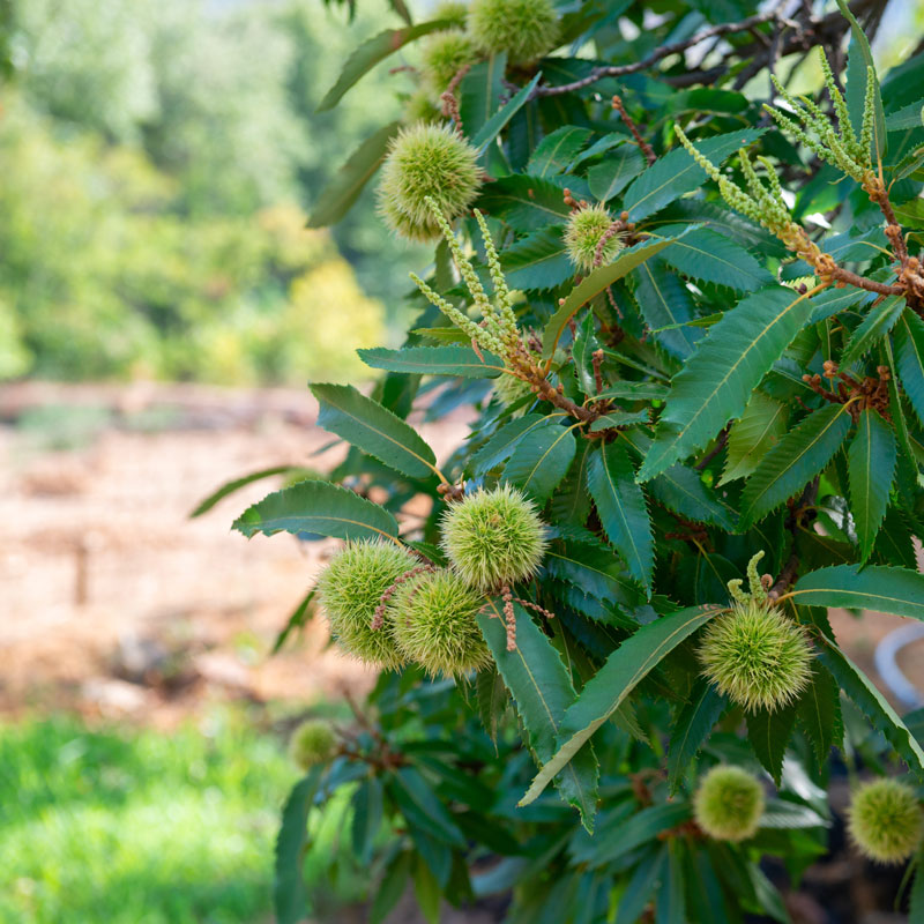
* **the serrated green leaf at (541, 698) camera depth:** 0.662 metres
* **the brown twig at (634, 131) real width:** 0.005 metres
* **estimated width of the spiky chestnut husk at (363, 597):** 0.062 metres
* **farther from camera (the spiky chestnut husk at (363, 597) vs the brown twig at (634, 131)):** the brown twig
